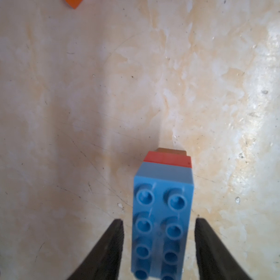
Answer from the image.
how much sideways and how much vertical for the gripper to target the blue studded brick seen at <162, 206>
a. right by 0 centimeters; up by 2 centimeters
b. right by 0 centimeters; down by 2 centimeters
a. right by 0 centimeters; up by 2 centimeters
